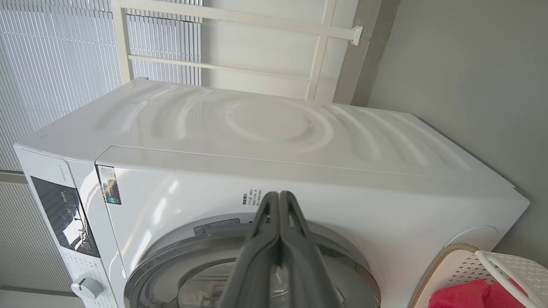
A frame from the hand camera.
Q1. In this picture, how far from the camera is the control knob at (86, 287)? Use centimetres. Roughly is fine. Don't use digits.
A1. Forty-six centimetres.

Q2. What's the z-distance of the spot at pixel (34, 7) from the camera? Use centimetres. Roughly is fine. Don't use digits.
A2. One hundred centimetres.

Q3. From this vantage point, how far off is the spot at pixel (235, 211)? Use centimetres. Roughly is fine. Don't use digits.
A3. Thirty-nine centimetres.

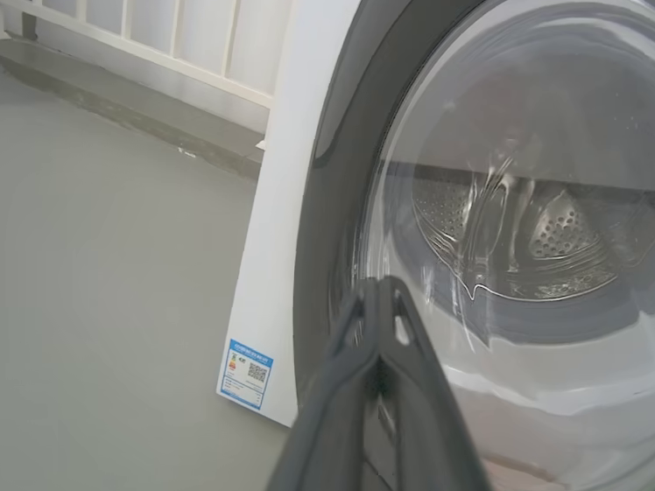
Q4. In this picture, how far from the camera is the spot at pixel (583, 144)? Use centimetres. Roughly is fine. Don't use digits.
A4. Forty centimetres.

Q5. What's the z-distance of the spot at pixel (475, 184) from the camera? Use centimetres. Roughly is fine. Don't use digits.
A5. Forty-six centimetres.

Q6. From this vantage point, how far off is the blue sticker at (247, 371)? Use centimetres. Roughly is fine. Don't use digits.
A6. Sixty-three centimetres.

